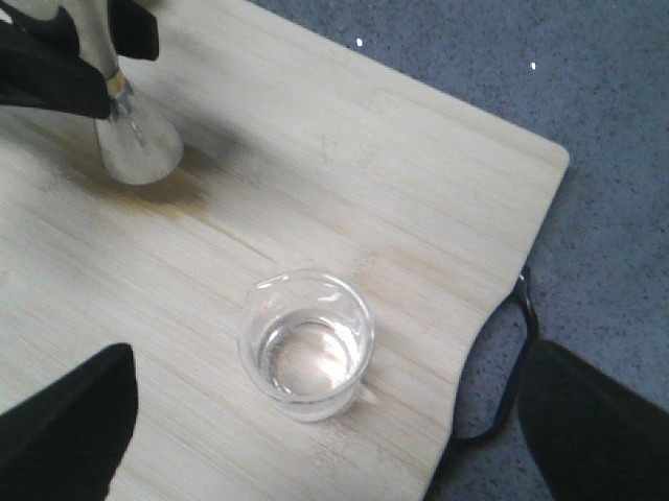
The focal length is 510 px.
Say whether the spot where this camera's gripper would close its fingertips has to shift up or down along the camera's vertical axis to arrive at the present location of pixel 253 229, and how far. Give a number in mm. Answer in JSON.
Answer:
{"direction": "up", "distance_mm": 37}

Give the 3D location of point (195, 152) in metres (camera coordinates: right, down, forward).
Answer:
(-0.080, -0.048, 0.287)

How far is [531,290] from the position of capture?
276 millimetres

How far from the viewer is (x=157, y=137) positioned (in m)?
0.24

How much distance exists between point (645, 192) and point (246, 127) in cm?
24.0

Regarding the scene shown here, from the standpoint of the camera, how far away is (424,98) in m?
0.31

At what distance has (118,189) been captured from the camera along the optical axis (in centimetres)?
27.3

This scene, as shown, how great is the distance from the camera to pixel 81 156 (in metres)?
0.28

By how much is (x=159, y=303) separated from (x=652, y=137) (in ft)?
1.03

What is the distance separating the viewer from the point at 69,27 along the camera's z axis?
169mm

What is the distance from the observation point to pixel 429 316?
24.8 centimetres

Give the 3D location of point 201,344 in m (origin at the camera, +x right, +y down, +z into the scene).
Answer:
(-0.063, 0.049, 0.237)

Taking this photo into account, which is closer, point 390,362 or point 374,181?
point 390,362

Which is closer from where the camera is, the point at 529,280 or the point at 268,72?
the point at 529,280

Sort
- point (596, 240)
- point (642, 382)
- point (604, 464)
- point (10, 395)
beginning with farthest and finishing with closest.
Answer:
point (596, 240) > point (642, 382) > point (10, 395) > point (604, 464)

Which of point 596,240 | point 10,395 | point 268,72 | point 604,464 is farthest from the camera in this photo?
point 268,72

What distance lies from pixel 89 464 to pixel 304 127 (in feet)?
0.76

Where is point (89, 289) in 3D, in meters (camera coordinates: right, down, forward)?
(-0.119, 0.024, 0.246)

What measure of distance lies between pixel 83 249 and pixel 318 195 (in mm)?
121

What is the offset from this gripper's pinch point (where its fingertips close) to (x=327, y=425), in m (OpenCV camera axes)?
(-0.005, 0.049, 0.106)

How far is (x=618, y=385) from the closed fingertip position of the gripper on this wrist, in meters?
0.06

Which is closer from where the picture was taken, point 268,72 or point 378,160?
point 378,160

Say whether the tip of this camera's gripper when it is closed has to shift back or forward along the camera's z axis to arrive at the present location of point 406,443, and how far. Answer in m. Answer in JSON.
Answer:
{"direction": "forward", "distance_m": 0.103}

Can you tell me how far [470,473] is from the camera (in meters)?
0.23

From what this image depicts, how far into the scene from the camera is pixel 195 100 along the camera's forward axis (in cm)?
30.3

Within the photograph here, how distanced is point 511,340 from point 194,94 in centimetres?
22.5

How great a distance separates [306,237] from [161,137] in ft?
0.28
